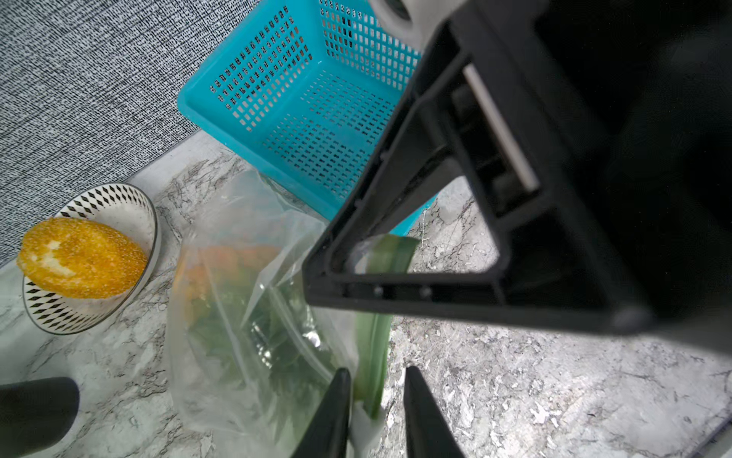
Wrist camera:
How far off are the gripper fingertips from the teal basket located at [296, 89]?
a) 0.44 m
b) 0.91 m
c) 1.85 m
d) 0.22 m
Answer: a
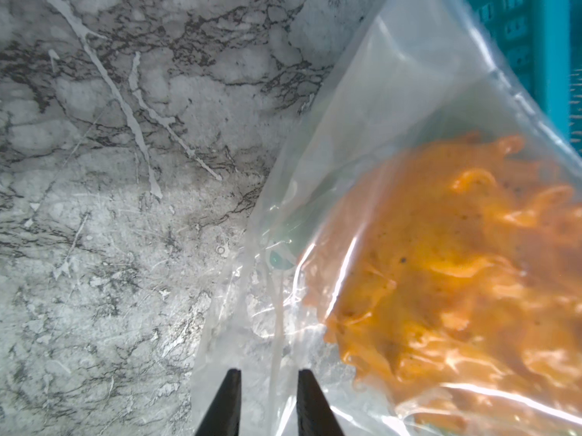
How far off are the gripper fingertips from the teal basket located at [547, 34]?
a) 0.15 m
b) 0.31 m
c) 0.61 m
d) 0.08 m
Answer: a
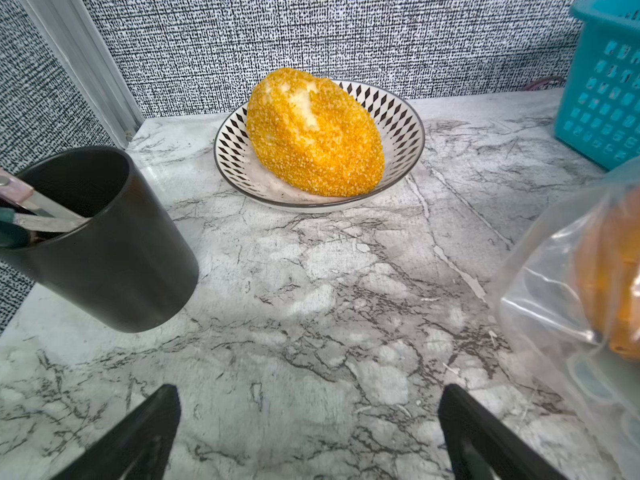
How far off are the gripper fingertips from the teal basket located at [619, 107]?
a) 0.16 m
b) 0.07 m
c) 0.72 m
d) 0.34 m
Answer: d
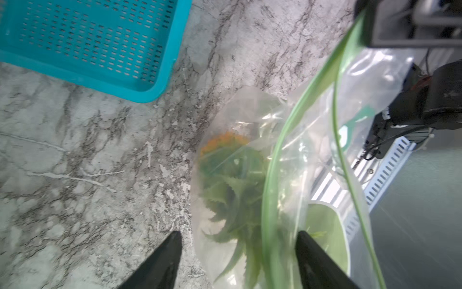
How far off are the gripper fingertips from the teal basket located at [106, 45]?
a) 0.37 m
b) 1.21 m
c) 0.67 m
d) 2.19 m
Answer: a
